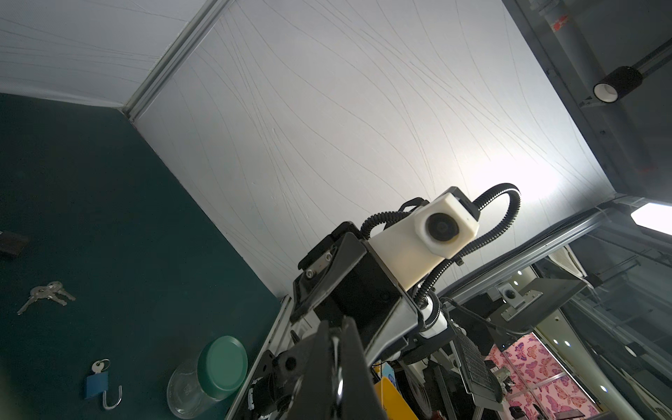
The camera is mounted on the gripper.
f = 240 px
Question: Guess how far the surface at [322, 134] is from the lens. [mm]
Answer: The scene depth at the surface at [322, 134] is 674 mm.

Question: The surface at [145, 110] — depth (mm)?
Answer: The surface at [145, 110] sits 729 mm from the camera.

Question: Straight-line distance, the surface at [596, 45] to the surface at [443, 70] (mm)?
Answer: The distance of the surface at [596, 45] from the surface at [443, 70] is about 2150 mm.

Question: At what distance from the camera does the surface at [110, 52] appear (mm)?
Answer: The surface at [110, 52] is at a depth of 552 mm.

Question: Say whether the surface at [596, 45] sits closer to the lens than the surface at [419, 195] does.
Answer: no

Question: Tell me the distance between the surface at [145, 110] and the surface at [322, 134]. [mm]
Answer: The actual distance between the surface at [145, 110] and the surface at [322, 134] is close to 560 mm.

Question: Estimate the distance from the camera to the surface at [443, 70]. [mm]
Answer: The surface at [443, 70] sits 602 mm from the camera.

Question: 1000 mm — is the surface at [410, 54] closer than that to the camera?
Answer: yes

